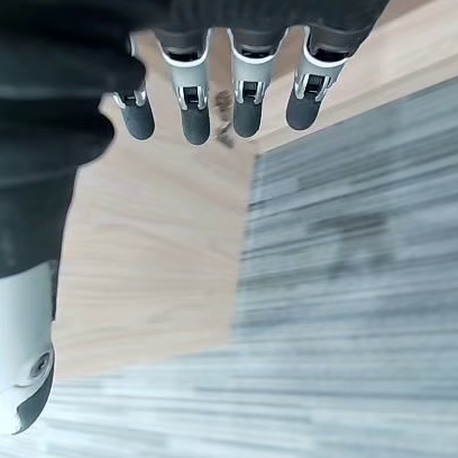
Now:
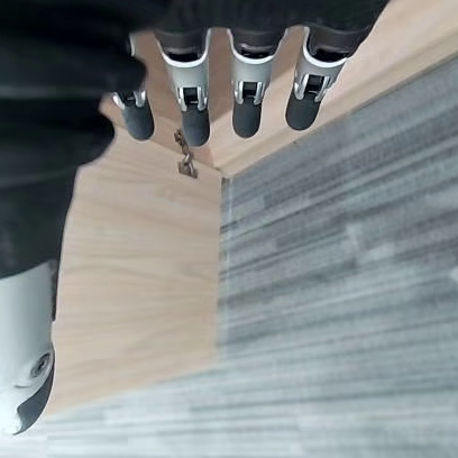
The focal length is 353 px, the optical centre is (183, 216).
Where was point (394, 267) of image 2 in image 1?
[438, 267]
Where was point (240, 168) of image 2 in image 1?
[276, 145]
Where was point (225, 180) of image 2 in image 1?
[257, 156]
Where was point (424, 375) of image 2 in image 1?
[456, 381]
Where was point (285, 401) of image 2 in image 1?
[299, 392]
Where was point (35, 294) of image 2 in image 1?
on the gripper
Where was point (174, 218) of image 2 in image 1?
[206, 191]
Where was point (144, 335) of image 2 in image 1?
[165, 309]
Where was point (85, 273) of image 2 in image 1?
[115, 237]
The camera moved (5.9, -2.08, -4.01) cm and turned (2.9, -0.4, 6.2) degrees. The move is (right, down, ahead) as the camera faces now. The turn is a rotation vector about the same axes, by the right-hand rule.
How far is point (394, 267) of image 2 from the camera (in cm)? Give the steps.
Same point in image 1: (438, 267)
Lens distortion: small
With the camera's turn undone = (438, 267) rotated by (-2.9, 0.4, -6.2) degrees = (449, 257)
Disparity in x = 449 − 394 = 55 px
Pixels from centre = 449 − 183 = 266 px
Depth = (focal length × move right − pixels from centre × move ahead) ÷ disparity = (353 × 5.9 − 266 × (-4.01)) ÷ 55 = (2082.7 − (-1066.66)) ÷ 55 = 3149.36 ÷ 55 = 57.3 cm
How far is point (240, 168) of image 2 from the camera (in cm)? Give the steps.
Same point in image 1: (276, 145)
Lens distortion: small
With the camera's turn undone = (276, 145) rotated by (-2.9, 0.4, -6.2) degrees = (271, 154)
Disparity in x = 271 − 240 = 31 px
Pixels from centre = 271 − 183 = 88 px
Depth = (focal length × move right − pixels from centre × move ahead) ÷ disparity = (353 × 5.9 − 88 × (-4.01)) ÷ 31 = (2082.7 − (-352.88)) ÷ 31 = 2435.58 ÷ 31 = 78.6 cm
